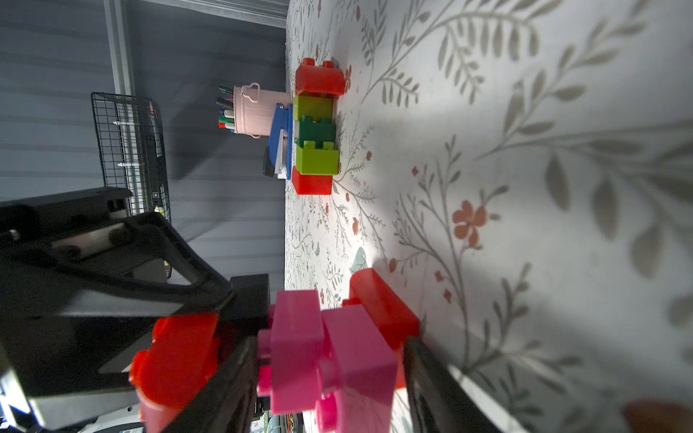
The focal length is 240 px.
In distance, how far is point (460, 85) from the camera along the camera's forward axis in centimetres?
7.8

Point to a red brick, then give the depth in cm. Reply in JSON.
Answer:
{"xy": [384, 311], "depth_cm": 10.5}

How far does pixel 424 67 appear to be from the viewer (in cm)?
9.5

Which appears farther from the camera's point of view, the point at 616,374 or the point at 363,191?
the point at 363,191

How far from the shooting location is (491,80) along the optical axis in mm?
68

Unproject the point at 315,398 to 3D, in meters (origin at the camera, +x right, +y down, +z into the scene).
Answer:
(-0.007, 0.063, 0.088)

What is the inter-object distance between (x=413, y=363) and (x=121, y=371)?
0.12m

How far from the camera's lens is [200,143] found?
2.101 ft

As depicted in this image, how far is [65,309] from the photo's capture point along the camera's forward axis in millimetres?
96

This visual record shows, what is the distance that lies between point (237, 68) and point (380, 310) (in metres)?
0.70

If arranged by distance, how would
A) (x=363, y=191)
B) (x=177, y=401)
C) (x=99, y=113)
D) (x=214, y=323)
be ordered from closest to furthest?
(x=177, y=401) → (x=214, y=323) → (x=363, y=191) → (x=99, y=113)

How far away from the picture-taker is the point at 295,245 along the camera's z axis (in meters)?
0.50

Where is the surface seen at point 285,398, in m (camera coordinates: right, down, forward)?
(-0.018, 0.063, 0.088)

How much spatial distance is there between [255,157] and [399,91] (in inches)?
24.94

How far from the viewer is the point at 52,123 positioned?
548mm

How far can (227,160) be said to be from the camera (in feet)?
2.19

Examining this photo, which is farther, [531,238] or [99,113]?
[99,113]

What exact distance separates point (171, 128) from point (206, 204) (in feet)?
0.65
